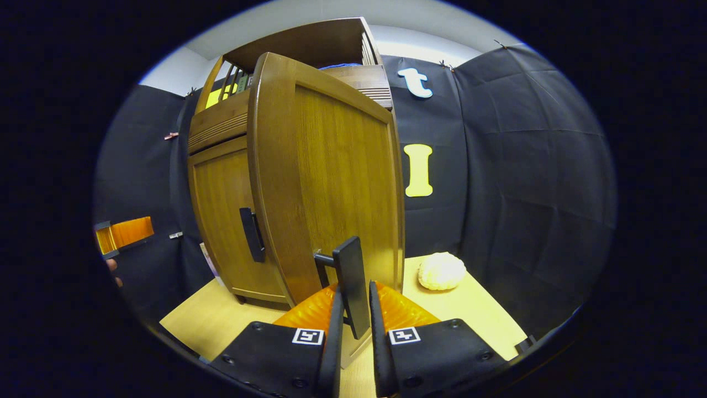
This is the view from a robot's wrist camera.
How far are point (x=227, y=220) and the pale wood counter located at (x=475, y=309) from each other?
1) 207.7 cm 2) 78.2 cm 3) 338.5 cm 4) 127.5 cm
2) 78.2 cm
How much distance separates the camera from point (x=233, y=281)?
1) 72.2 cm 2) 42.4 cm 3) 123.0 cm
2) 42.4 cm
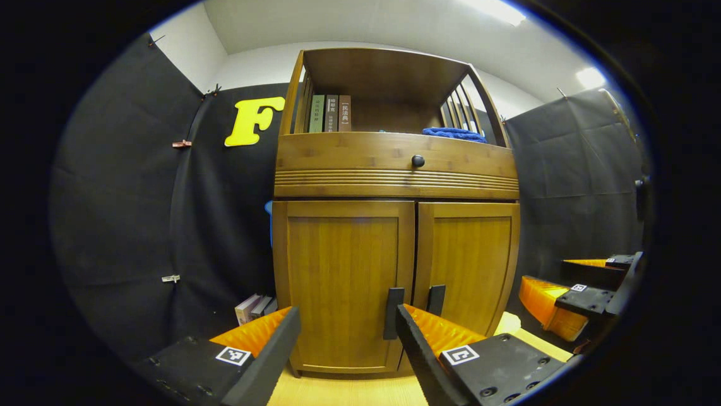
How far are the black knob located at (x=418, y=161) and the wooden shoe cabinet located at (x=396, y=172) from each other?
1) 2.9 cm 2) 8.3 cm 3) 4.9 cm
3) 4.9 cm
How much distance separates the camera from the blue cloth located at (x=452, y=134)?
1) 48.5 cm 2) 199.1 cm 3) 23.9 cm 4) 98.3 cm
1) 48.5 cm
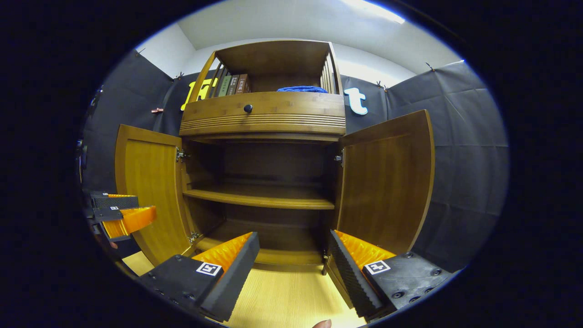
How far are point (x=297, y=271) and the blue cloth located at (x=302, y=89) from each other?
1) 164.1 cm 2) 83.3 cm
2) 83.3 cm
How much distance separates the camera from the blue cloth located at (x=302, y=89)?
1) 47.6 cm 2) 22.6 cm
1) 47.6 cm
